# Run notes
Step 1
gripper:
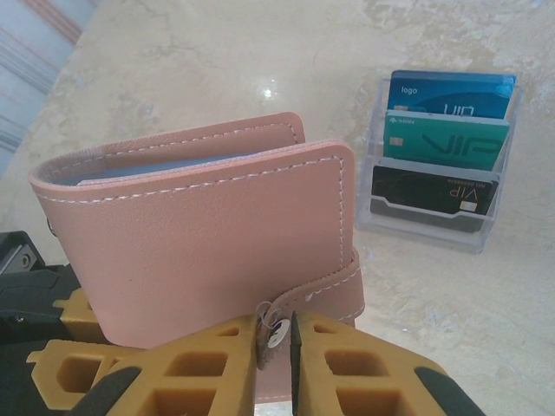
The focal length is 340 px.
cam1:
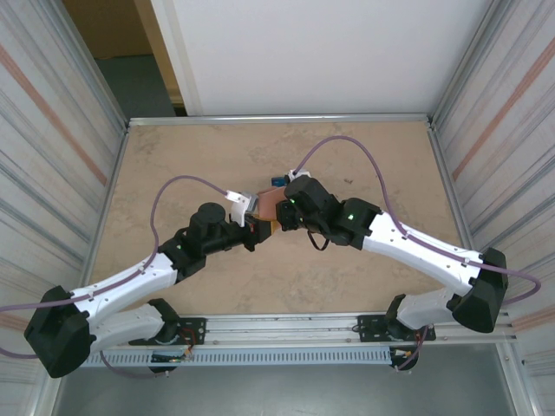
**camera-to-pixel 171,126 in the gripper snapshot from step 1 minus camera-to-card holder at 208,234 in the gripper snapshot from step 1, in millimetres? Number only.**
356

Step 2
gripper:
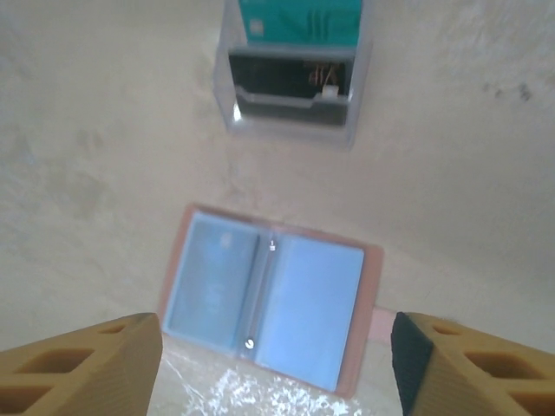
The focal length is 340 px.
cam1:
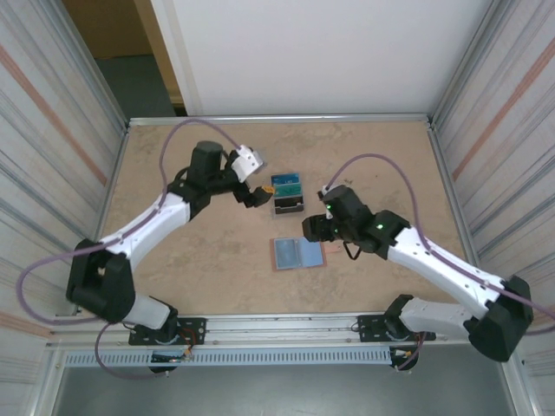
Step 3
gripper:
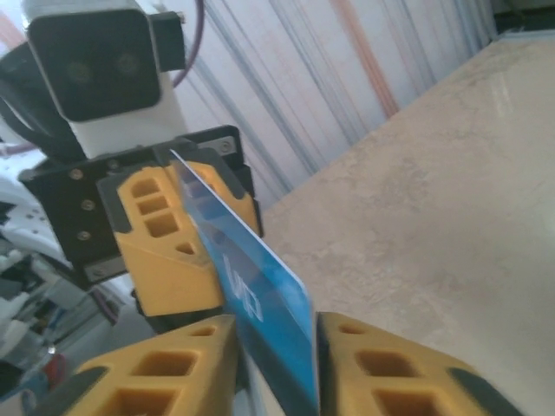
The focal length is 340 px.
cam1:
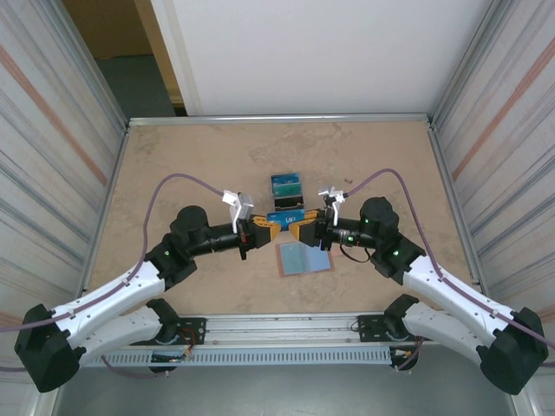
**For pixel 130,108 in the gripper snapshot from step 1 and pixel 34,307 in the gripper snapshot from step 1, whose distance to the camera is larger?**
pixel 130,108 in the gripper snapshot from step 1

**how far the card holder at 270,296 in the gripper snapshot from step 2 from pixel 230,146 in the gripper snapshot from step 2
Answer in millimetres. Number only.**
127

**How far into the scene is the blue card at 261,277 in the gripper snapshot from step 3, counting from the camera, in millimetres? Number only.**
75

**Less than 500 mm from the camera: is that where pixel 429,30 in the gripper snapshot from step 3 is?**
Nope.

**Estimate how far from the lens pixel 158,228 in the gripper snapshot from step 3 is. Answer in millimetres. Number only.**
123

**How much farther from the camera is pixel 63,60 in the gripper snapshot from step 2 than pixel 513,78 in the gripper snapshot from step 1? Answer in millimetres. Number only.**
112

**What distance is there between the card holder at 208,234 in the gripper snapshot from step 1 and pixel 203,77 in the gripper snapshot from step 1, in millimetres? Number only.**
411

